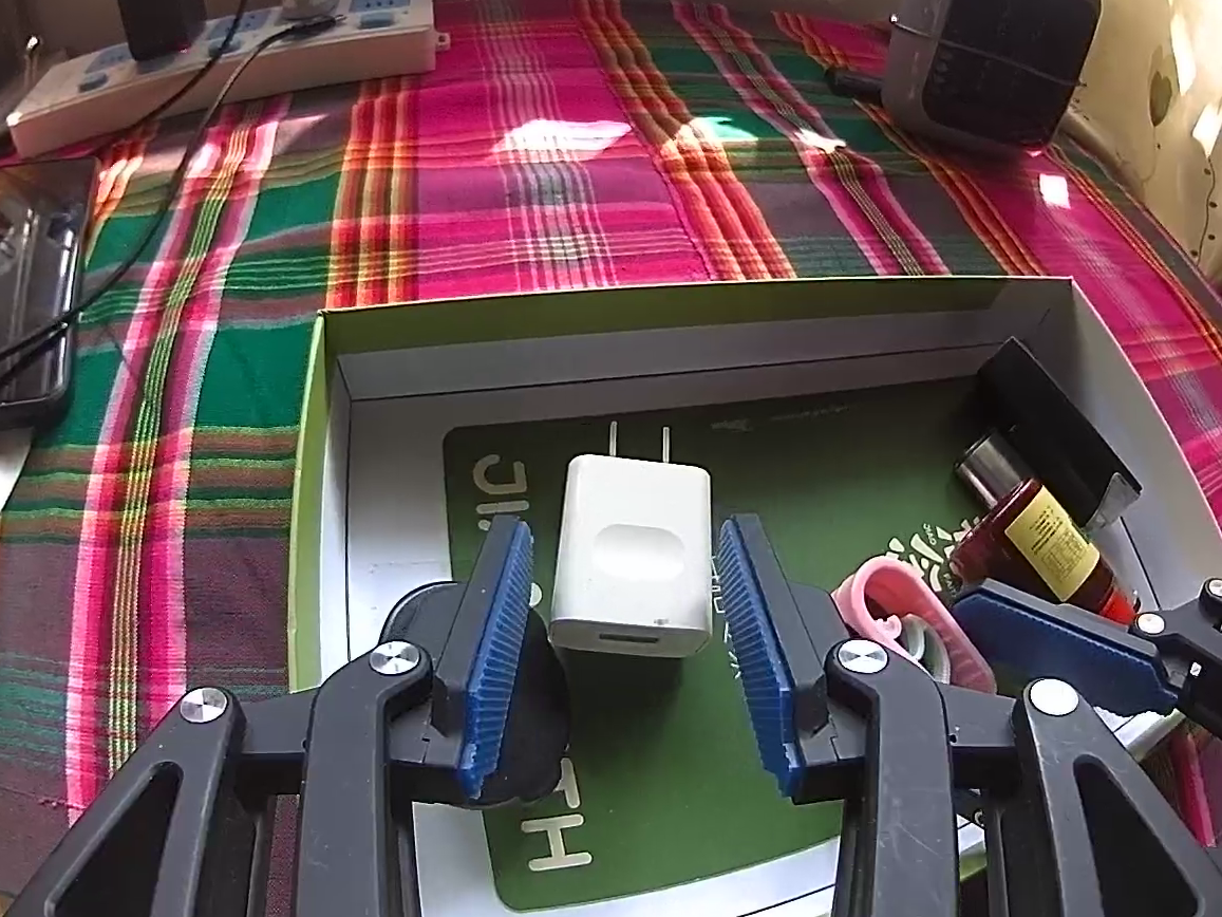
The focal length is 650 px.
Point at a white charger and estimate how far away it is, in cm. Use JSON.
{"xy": [631, 588], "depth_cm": 12.3}
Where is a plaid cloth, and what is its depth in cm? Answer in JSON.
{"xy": [578, 141], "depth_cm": 26.5}
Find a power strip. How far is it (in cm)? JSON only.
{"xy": [384, 35], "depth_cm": 27.2}
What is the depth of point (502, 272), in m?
0.21
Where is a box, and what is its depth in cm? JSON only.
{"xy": [824, 403], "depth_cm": 18.6}
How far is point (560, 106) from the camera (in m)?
0.28
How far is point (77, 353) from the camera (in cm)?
16.3
